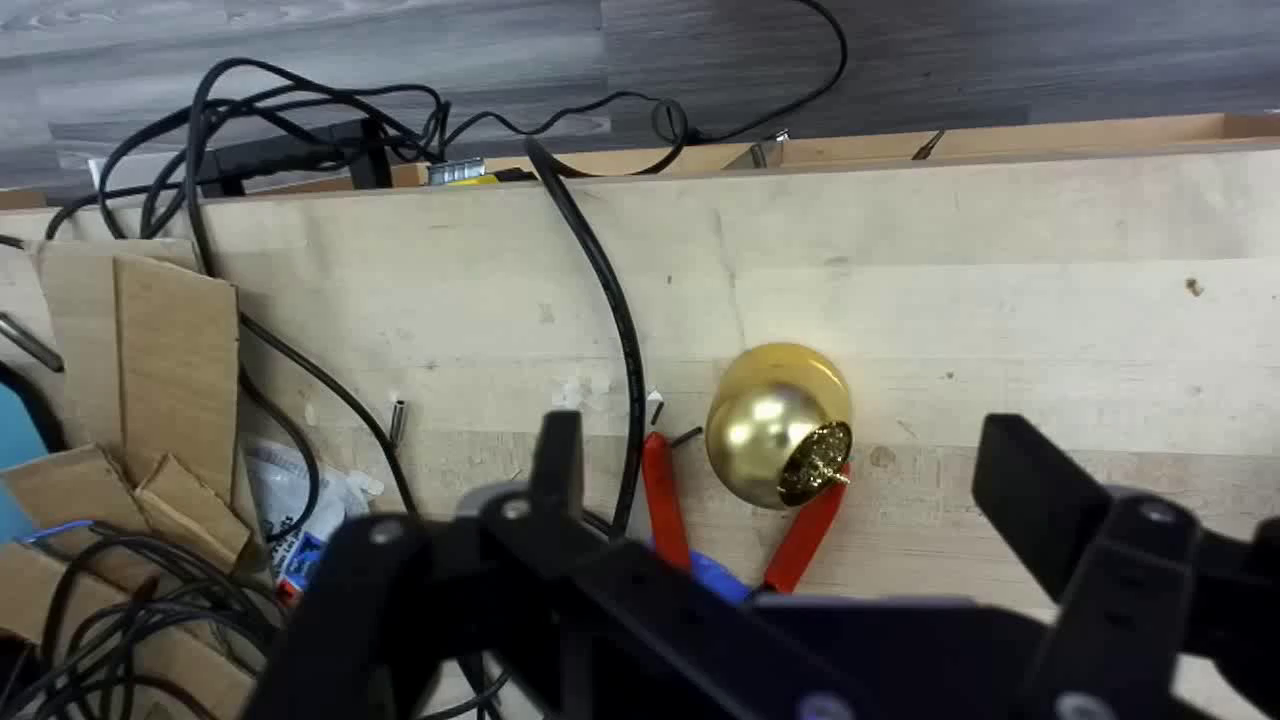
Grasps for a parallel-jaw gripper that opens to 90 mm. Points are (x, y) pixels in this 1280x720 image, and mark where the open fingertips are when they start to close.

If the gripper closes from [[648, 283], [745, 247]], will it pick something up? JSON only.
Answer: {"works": false, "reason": "misses"}

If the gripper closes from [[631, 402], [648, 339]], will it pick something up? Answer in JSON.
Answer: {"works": false, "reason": "too_narrow"}

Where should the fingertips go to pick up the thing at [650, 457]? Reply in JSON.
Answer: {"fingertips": [[612, 365], [667, 357]]}

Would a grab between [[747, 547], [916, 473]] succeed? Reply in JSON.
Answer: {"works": false, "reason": "misses"}

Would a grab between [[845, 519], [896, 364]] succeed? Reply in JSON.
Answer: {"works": false, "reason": "slips"}

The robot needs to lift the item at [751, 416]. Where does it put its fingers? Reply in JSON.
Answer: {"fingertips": [[694, 465], [865, 385]]}

